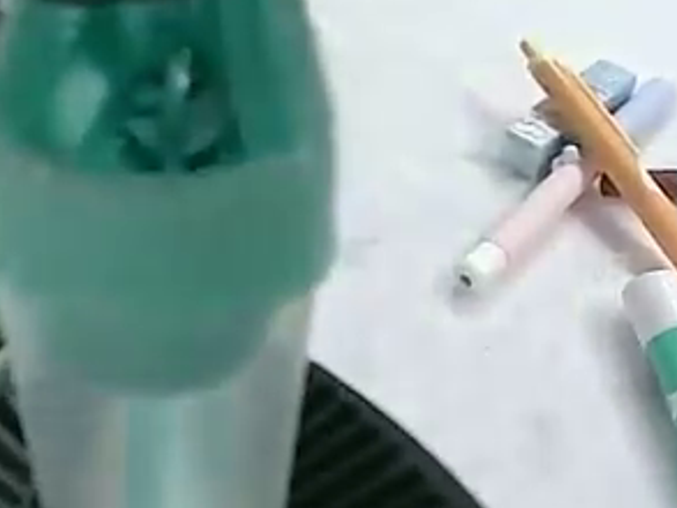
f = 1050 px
Operator: Is the spot at pixel column 414, row 333 in front of the spot at pixel column 405, row 54, as seen from the camera? True or false?
Robot: true
Operator: what depth is the spot at pixel column 555, row 442 at
Robot: 271 millimeters
Operator: Depth reading at the spot at pixel column 188, row 329?
Robot: 87 millimeters
Operator: Distance, the spot at pixel column 188, row 329 to the spot at pixel column 405, row 54?
Robot: 257 millimeters
Operator: Say the depth of the spot at pixel column 562, row 185.
Robot: 305 millimeters
